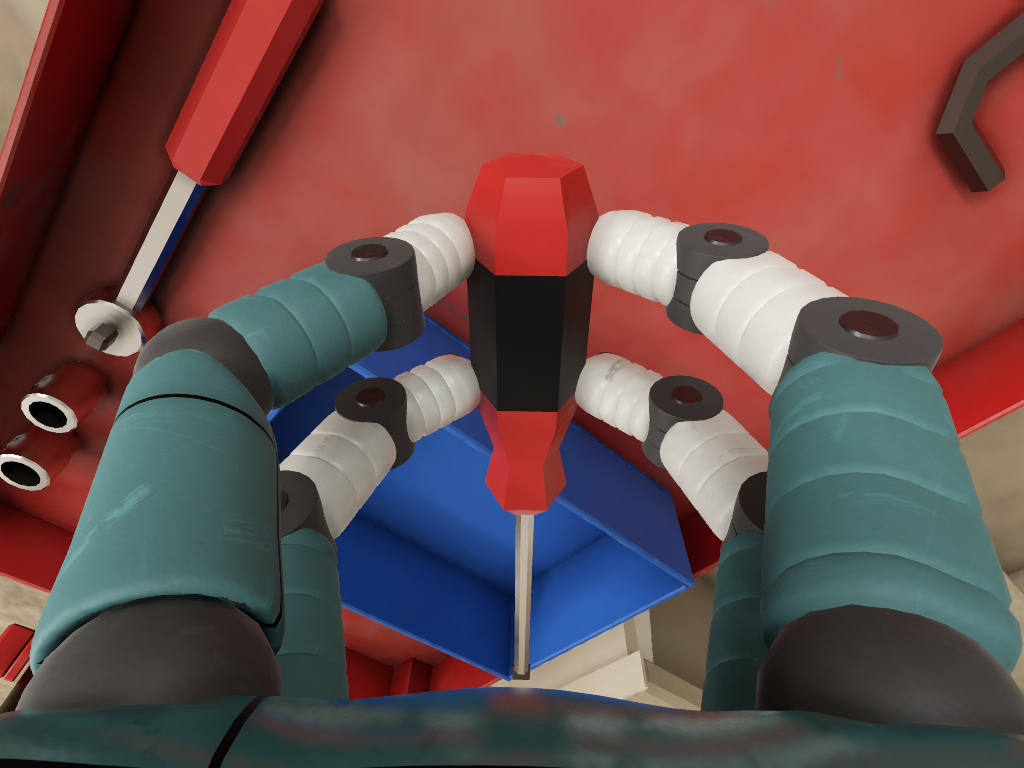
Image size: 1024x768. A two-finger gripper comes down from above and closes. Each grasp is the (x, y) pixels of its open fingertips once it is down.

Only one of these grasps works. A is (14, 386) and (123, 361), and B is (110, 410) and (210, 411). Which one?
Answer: A

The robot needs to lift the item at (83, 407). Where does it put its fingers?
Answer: [[34, 356], [119, 412]]

